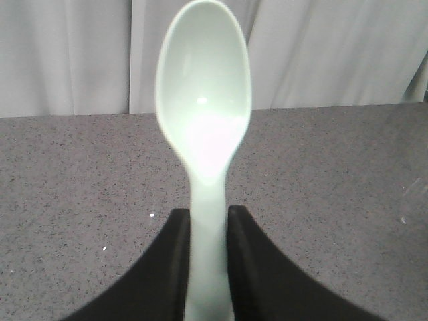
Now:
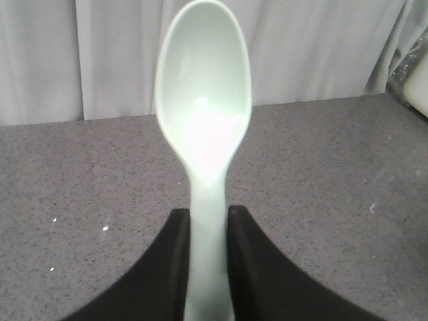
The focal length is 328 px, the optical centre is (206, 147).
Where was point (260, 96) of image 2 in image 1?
[298, 99]
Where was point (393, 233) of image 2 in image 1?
out of view
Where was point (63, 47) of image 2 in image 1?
[118, 43]
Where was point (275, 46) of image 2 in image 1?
[316, 50]
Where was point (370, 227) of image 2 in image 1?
[409, 232]
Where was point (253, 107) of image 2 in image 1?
[289, 109]
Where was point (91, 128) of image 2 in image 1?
[136, 121]
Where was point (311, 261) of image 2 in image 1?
[349, 261]
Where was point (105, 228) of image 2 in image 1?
[151, 215]
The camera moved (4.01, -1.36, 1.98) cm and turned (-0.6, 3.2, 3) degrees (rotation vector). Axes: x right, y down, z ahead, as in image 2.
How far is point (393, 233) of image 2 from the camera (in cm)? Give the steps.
Same point in image 1: out of view, so can't triangulate
Depth by eye: about 55.5 cm
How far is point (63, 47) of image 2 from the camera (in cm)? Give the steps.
Same point in image 1: (118, 43)
Lens distortion: small
Without the rotation = (118, 43) rotated by (0.6, -3.2, -3) degrees = (92, 43)
Shift in x = 92 - 63 = 29 px
Pixels from centre = 92 - 206 = -114 px
Depth = (focal length * move right - pixels from centre * move ahead) / shift = (328 * 4.01 - (-114) * 1.98) / 29 = (1315.28 - (-225.72)) / 29 = 1541 / 29 = 53.1 cm
